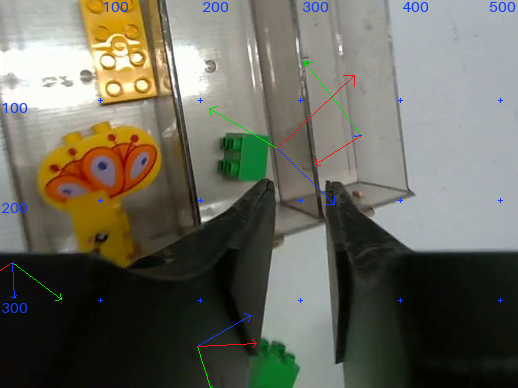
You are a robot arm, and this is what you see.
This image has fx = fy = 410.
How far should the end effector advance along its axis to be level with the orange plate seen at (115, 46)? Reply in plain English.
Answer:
The fingertips would draw level with the orange plate seen at (115, 46) after a forward move of 110 mm.
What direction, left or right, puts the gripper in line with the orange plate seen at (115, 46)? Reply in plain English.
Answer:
In the photo, the orange plate seen at (115, 46) is found to the left of the gripper.
